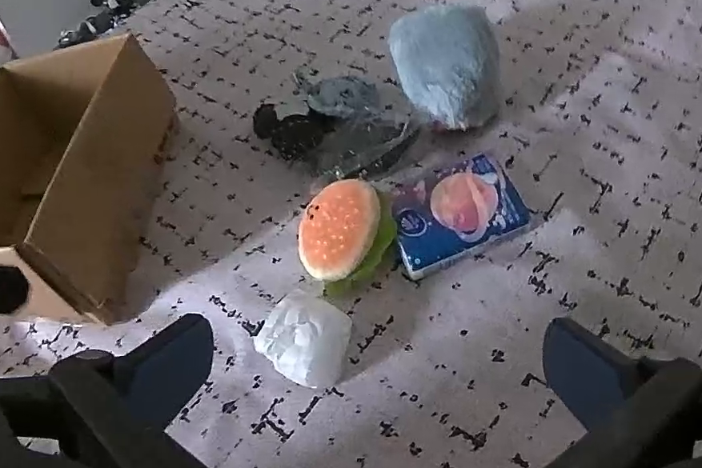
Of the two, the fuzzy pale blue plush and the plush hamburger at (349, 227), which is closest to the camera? plush hamburger
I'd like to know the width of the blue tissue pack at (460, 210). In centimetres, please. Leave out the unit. 7.1
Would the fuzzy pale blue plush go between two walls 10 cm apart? yep
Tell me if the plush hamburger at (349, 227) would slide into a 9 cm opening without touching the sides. yep
